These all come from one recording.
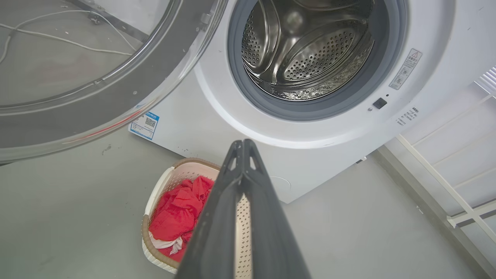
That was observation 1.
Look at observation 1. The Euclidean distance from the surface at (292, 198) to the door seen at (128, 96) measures 616 millimetres.
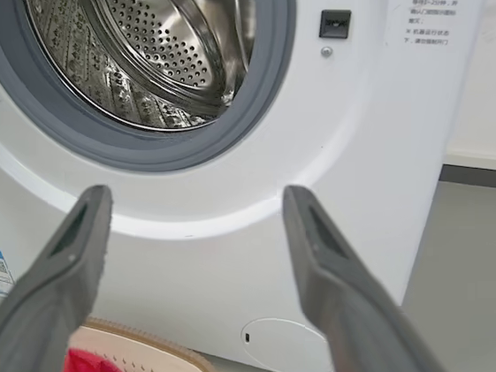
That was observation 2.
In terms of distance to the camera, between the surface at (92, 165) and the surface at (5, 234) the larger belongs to the surface at (5, 234).
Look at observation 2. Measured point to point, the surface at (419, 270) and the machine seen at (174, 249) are 495 millimetres apart.
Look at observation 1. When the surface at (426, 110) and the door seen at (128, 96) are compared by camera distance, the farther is the surface at (426, 110).
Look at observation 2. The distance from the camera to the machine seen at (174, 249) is 515 millimetres.
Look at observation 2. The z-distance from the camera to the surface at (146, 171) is 482 millimetres.
